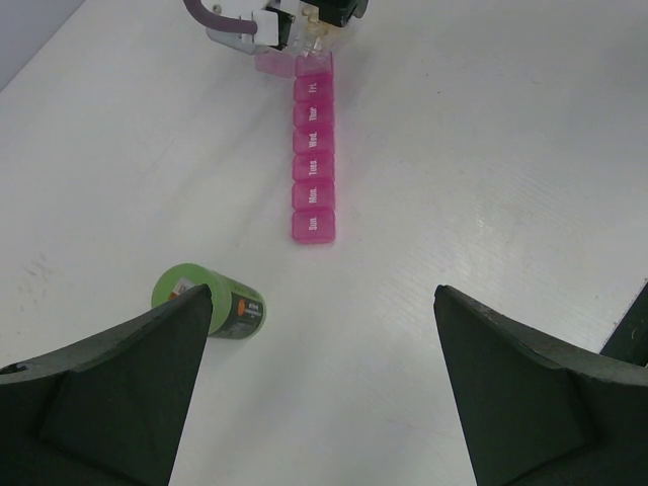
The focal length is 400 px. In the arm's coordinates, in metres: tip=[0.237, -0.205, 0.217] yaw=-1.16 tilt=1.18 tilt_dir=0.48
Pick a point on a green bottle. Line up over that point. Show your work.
Green bottle: at (239, 306)
Where the gripper would land: (366, 335)
Error right in the picture ≈ -0.090 m
Error up in the picture ≈ 0.019 m
Picture right, in the arm's axes = (cos(yaw), sin(yaw)) = (cos(-1.16), sin(-1.16)) = (0.399, -0.917)
Picture up, in the arm's axes = (-sin(yaw), cos(yaw)) = (0.917, 0.399)
Move = error right × picture right + error up × picture up = -0.090 × (0.399, -0.917) + 0.019 × (0.917, 0.399) = (-0.018, 0.090) m
Goal = tip + move = (0.237, -0.205) + (-0.018, 0.090) = (0.219, -0.115) m
Length of the move = √((-0.018)² + 0.090²) = 0.092 m
Lined up before the move (within 0.02 m)? 0.092 ≥ 0.02, so no
